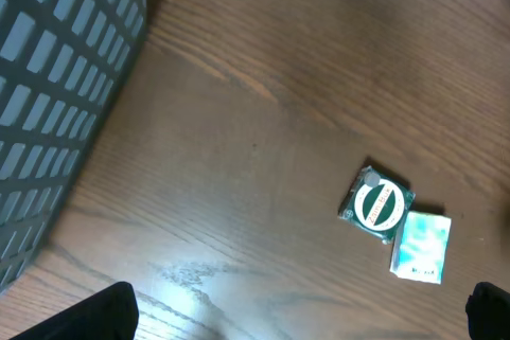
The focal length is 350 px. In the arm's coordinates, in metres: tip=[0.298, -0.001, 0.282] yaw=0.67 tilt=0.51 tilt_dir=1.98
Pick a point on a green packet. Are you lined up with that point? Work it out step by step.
Green packet: at (375, 206)
Spot straight below the gripper: (261, 220)
Offset right in the image ≈ 0.123 m
Offset up in the image ≈ 0.019 m
Image right, in the arm's axes = (cos(yaw), sin(yaw)) = (cos(0.67), sin(0.67)) = (0.784, 0.621)
Image up, in the arm's axes = (-sin(yaw), cos(yaw)) = (-0.621, 0.784)
Move = offset right × image right + offset up × image up = 0.123 × (0.784, 0.621) + 0.019 × (-0.621, 0.784) = (0.085, 0.091) m
New position = tip + move = (0.298, -0.001) + (0.085, 0.091) = (0.383, 0.090) m
Distance to move = √(0.085² + 0.091²) = 0.125 m
Lined up (within 0.02 m)? 0.125 ≥ 0.02, so no
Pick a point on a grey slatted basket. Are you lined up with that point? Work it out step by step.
Grey slatted basket: at (50, 42)
Spot straight below the gripper: (261, 220)
Offset right in the image ≈ -0.137 m
Offset up in the image ≈ 0.122 m
Image right, in the arm's axes = (cos(yaw), sin(yaw)) = (cos(0.67), sin(0.67)) = (0.784, 0.621)
Image up, in the arm's axes = (-sin(yaw), cos(yaw)) = (-0.621, 0.784)
Move = offset right × image right + offset up × image up = -0.137 × (0.784, 0.621) + 0.122 × (-0.621, 0.784) = (-0.183, 0.011) m
New position = tip + move = (0.298, -0.001) + (-0.183, 0.011) = (0.115, 0.010) m
Distance to move = √((-0.183)² + 0.011²) = 0.183 m
Lined up (within 0.02 m)? 0.183 ≥ 0.02, so no
